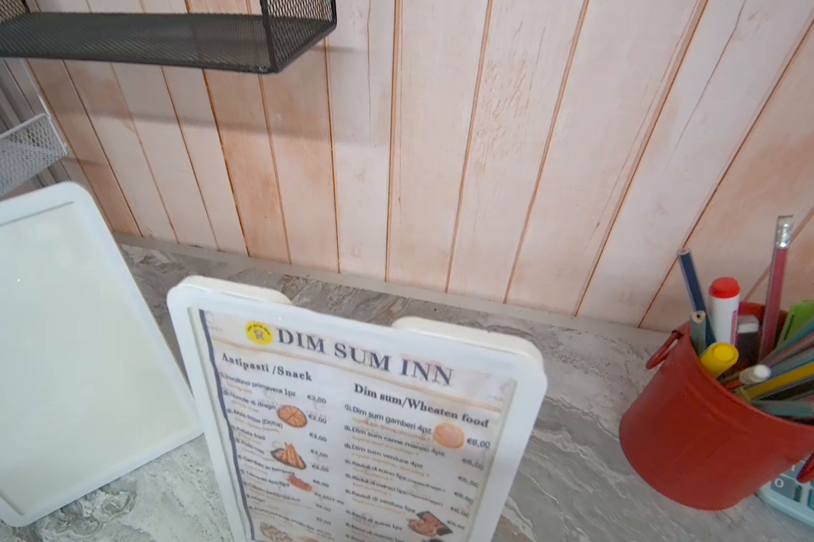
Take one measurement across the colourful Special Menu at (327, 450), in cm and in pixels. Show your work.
Actual size: about 15.0 cm
Edge pixels: (207, 424), (487, 486)
Size in pixels = sqrt((487 - 207)^2 + (486 - 424)^2) = 287 px
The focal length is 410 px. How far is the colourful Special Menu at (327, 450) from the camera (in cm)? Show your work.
Depth = focal length * actual size / size in pixels = 410 * 15.0 / 287 = 21.4 cm
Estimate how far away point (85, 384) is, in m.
0.318
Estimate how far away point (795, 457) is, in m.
0.259
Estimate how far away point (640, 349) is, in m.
0.418
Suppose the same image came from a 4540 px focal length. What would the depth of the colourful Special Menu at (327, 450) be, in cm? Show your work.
Depth = focal length * actual size / size in pixels = 4540 * 15.0 / 287 = 237.3 cm
